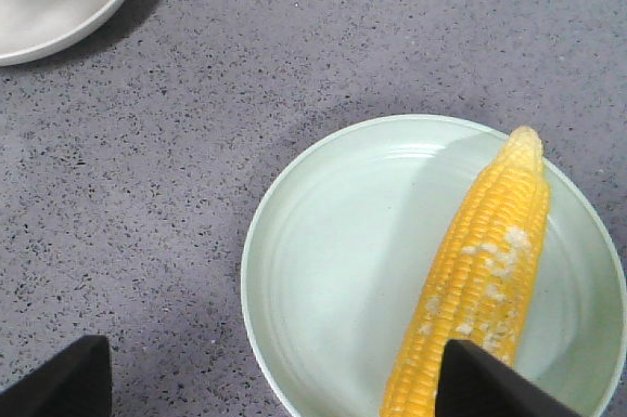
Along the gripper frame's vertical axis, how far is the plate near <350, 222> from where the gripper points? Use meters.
0.028 down

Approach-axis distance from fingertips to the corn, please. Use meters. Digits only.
0.103

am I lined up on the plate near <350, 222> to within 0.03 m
no

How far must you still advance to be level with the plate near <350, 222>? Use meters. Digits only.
0.185

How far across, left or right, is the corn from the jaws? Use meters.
0.085 to the right

